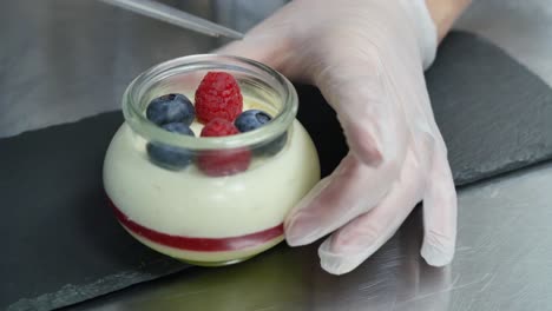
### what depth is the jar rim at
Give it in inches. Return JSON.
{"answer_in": 16.5}

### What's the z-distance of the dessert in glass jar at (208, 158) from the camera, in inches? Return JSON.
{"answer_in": 16.8}

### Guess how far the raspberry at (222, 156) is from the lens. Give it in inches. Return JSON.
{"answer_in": 16.8}

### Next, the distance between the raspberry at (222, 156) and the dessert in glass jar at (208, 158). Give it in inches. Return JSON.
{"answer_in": 0.2}

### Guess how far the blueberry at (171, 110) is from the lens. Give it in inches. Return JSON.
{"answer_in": 17.5}

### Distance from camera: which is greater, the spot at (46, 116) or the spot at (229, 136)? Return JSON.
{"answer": "spot at (46, 116)"}

